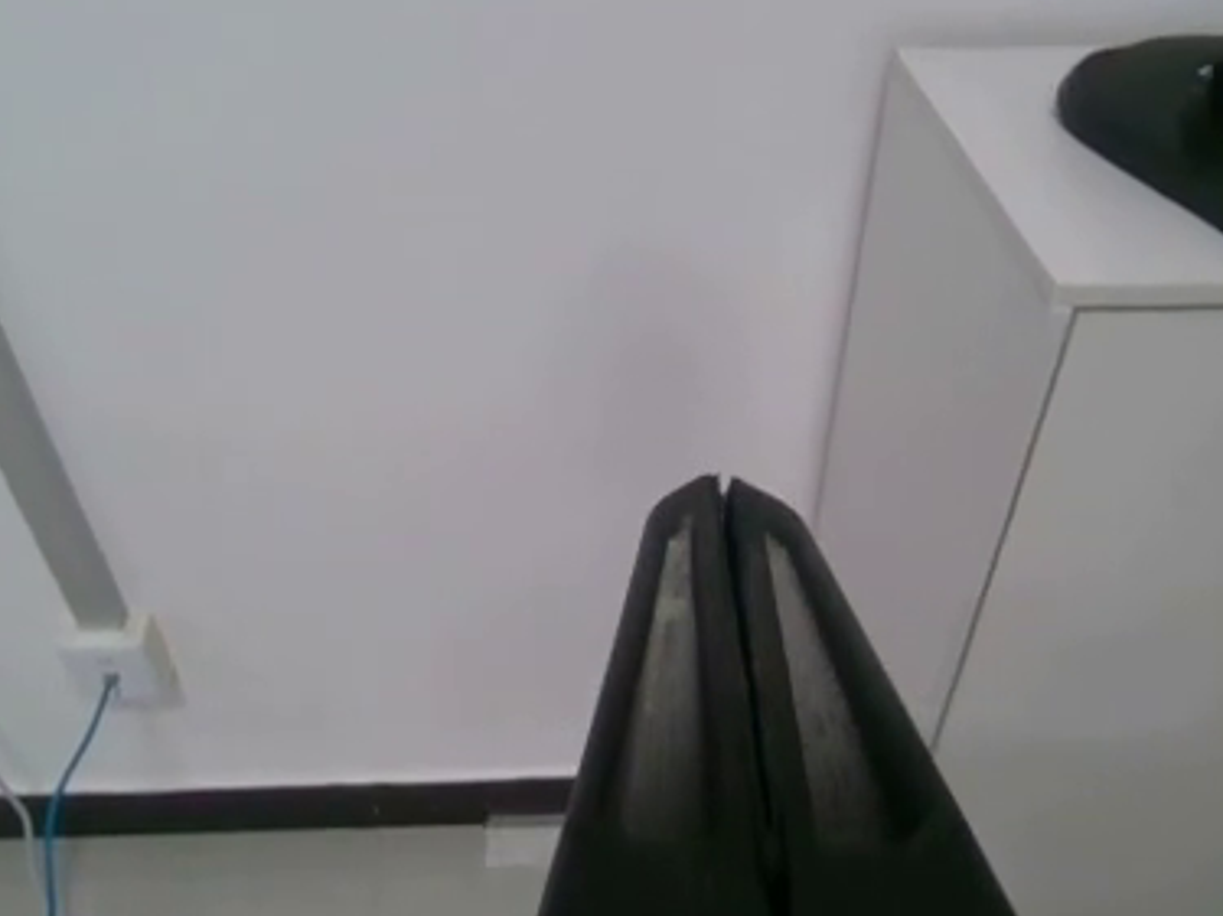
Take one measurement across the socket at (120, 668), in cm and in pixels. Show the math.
Actual span ≈ 6.6 cm
Edges: (76, 682), (167, 655)
Span in pixels = √((167 − 76)² + (682 − 655)²) = 95 px
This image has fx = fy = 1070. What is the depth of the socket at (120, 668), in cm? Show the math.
Depth = focal length × actual span ÷ span in pixels = 1070 × 6.6 ÷ 95 = 74.3 cm
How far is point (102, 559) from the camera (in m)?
0.676
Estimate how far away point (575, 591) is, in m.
0.725
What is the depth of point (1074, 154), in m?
0.399
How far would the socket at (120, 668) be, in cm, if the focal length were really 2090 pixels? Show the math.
Depth = focal length × actual span ÷ span in pixels = 2090 × 6.6 ÷ 95 = 145.2 cm
